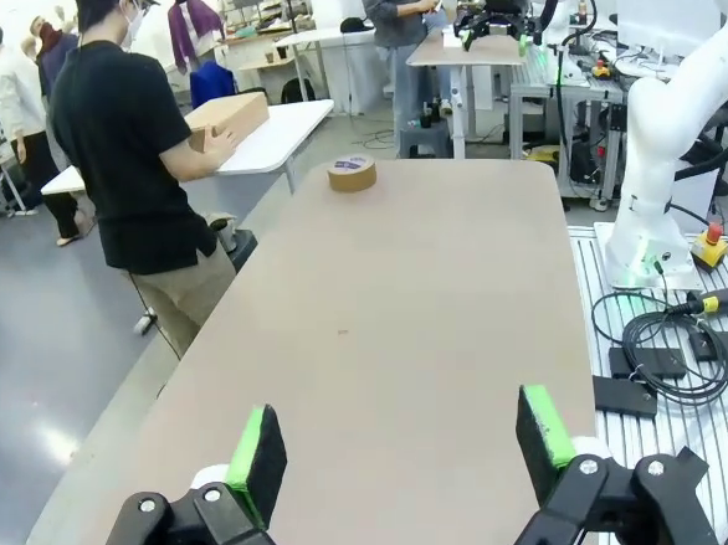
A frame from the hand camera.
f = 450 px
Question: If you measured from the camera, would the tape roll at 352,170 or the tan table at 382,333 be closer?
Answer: Should be the tan table.

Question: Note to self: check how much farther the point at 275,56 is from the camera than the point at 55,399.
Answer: 10.0 feet farther.

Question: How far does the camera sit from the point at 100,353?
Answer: Looks like 6.0 feet.

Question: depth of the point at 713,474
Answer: Its depth is about 1.8 feet.

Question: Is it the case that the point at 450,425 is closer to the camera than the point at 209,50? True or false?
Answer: true

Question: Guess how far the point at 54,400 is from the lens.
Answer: Roughly 5.2 feet.

